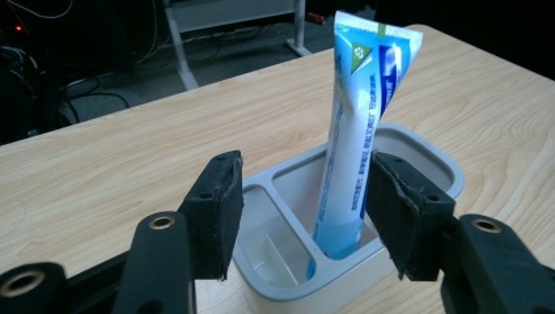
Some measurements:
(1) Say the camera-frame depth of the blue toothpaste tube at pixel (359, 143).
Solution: 15.7 centimeters
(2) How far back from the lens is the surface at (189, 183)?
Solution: 31.8 centimeters
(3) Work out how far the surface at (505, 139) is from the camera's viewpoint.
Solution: 36.2 centimeters
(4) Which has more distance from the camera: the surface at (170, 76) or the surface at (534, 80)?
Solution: the surface at (170, 76)
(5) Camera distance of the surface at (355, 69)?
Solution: 14.7 centimeters
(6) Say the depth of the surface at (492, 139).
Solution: 36.2 centimeters
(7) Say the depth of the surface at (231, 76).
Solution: 164.5 centimeters
